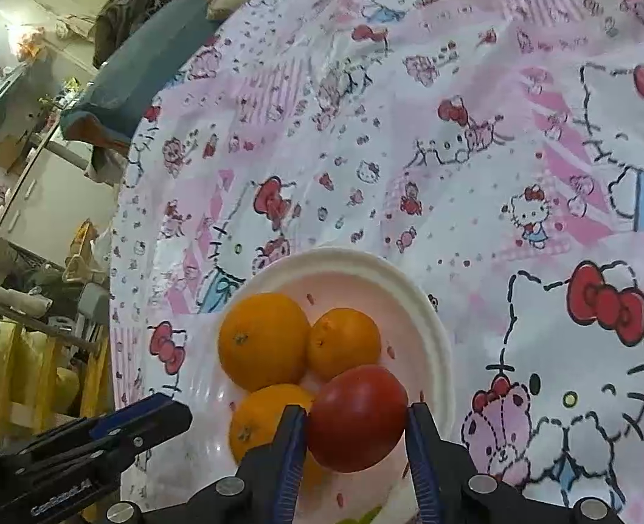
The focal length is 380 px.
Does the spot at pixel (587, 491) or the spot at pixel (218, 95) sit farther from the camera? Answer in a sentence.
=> Between the spot at pixel (587, 491) and the spot at pixel (218, 95), the object deeper in the scene is the spot at pixel (218, 95).
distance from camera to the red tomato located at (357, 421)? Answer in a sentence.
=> The range from the camera to the red tomato located at (357, 421) is 4.2 inches.
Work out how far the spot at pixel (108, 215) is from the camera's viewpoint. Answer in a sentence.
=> Relative to the camera, the spot at pixel (108, 215) sits at a depth of 89.9 inches.
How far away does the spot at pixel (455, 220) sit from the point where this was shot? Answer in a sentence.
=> The range from the camera to the spot at pixel (455, 220) is 8.3 inches.
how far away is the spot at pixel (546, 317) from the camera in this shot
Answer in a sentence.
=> The spot at pixel (546, 317) has a depth from the camera of 6.0 inches.
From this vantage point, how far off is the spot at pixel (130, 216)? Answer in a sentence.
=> The depth of the spot at pixel (130, 216) is 17.2 inches.
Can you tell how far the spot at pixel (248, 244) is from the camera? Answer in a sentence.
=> The estimated depth of the spot at pixel (248, 244) from the camera is 12.5 inches.
